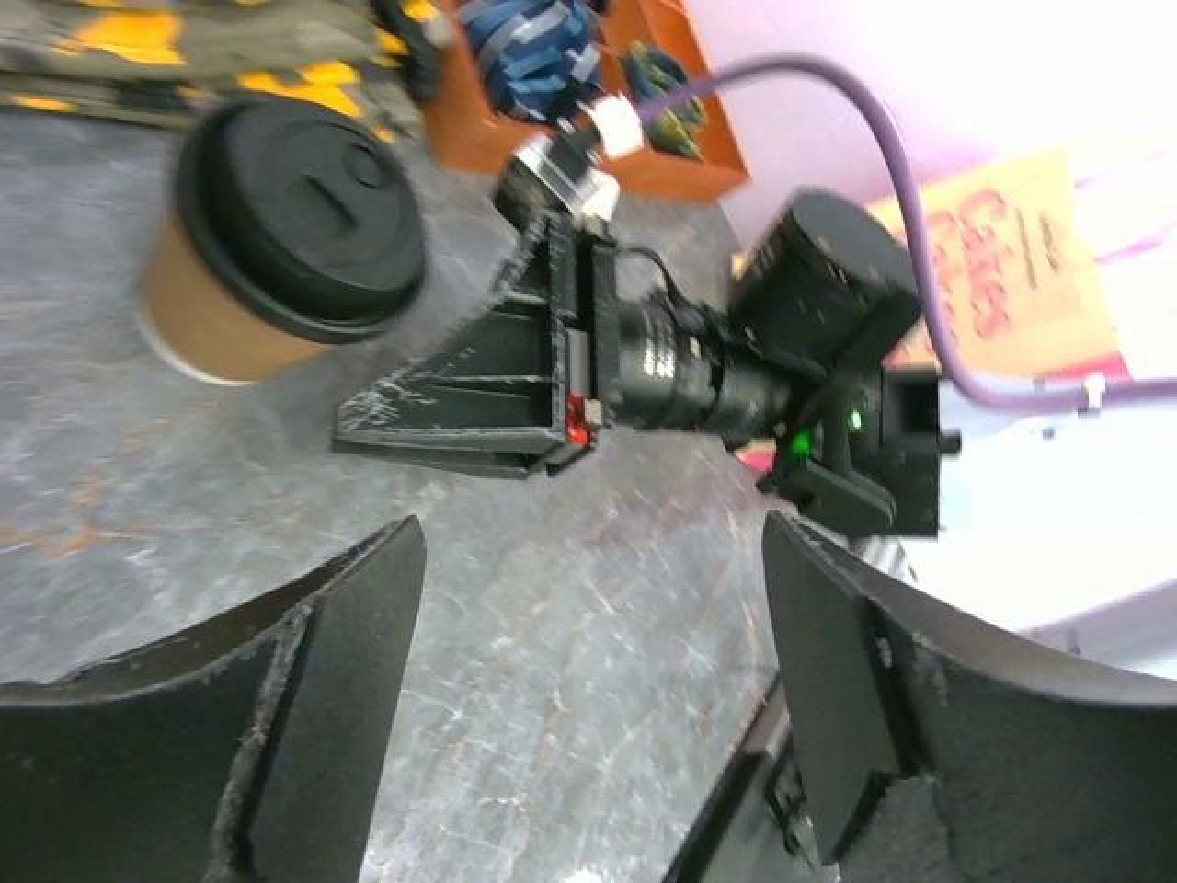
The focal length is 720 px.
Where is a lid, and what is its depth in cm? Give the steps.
Location: (308, 203)
Endpoints: (266, 98), (356, 335)
Apparent size = sqrt((356 - 266)**2 + (335 - 98)**2) = 254 px
True size ~ 8.0 cm
Depth = focal length * true size / apparent size = 720 * 8.0 / 254 = 22.7 cm
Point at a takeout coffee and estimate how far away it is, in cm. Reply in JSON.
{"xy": [287, 256], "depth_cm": 22.0}
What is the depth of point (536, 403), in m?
0.284
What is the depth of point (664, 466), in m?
0.515
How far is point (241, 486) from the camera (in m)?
0.292
